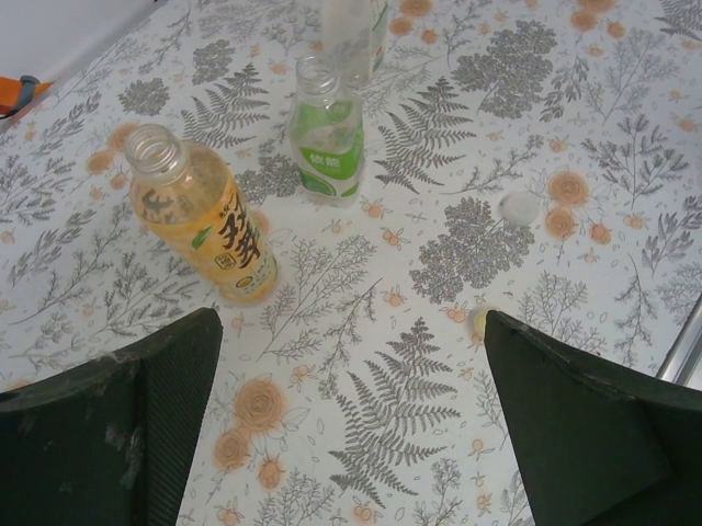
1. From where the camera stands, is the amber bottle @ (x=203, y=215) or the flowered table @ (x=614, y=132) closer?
The amber bottle.
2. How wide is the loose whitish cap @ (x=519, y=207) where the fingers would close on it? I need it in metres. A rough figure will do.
~0.04 metres.
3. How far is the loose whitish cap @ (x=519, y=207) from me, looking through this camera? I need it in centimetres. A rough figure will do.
~43 centimetres.
